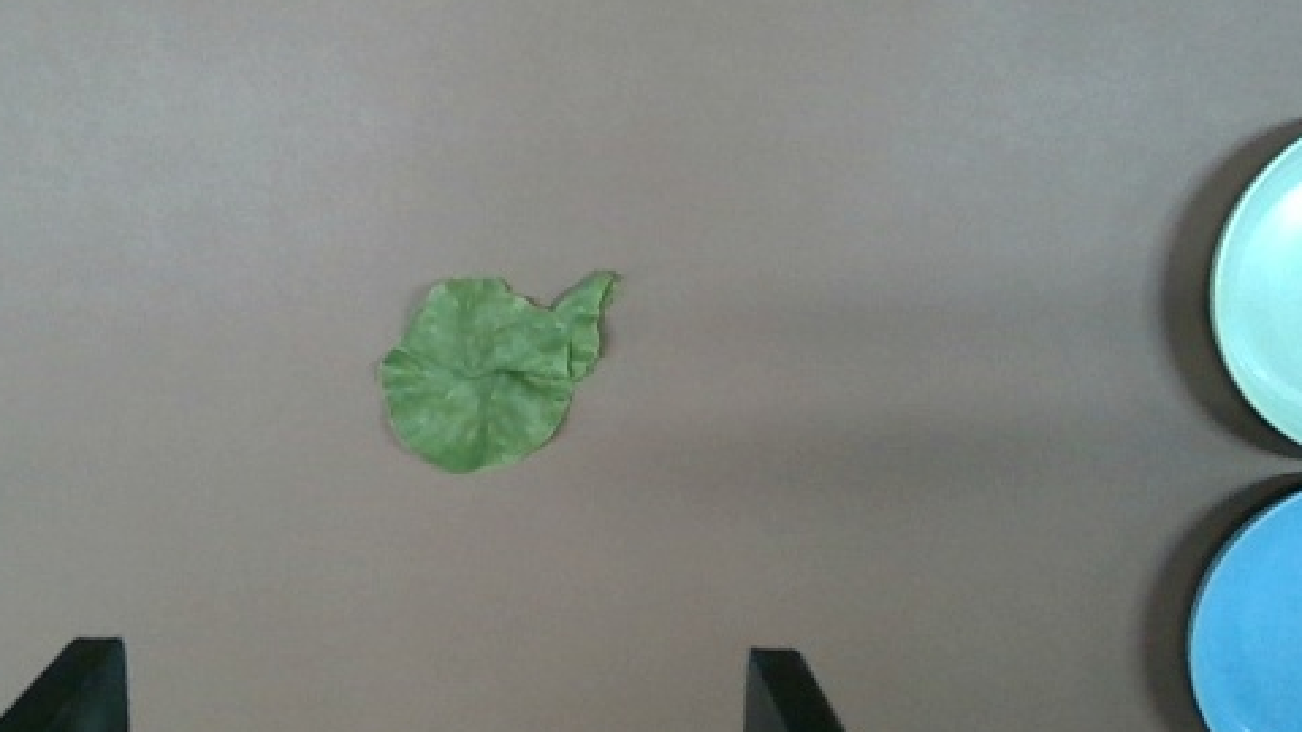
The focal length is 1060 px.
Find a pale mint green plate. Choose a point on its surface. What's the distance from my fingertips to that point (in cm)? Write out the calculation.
Where the fingertips would meet: pixel (438, 699), depth ≈ 16.4 cm
Pale mint green plate: pixel (1289, 261), depth ≈ 58.0 cm
Ahead = object depth - fingertip depth = 58.0 - 16.4 = 41.6 cm
Right of the fingertips ≈ 44.8 cm
Down from the fingertips ≈ -8.5 cm
Distance = √(ahead² + right² + down²) = √(41.6² + 44.8² + (-8.5)²) = 61.7 cm
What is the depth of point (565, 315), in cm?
59.7
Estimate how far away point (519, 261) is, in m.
0.600
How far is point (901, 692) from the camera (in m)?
0.618
